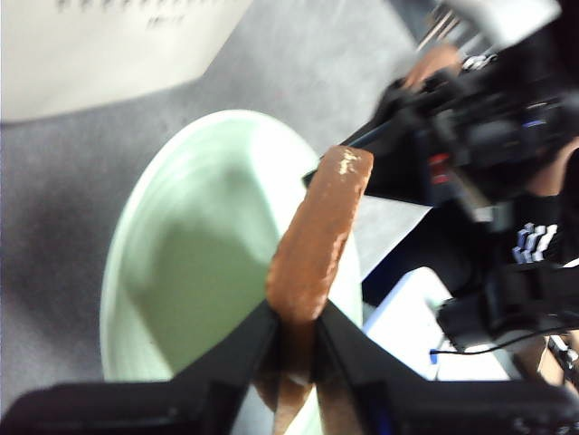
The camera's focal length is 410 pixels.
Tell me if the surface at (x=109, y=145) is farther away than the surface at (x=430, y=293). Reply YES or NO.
NO
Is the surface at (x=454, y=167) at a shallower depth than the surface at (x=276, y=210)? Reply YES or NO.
YES
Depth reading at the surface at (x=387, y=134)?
9.4 in
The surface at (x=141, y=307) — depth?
8.7 in
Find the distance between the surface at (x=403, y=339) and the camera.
19.3 in
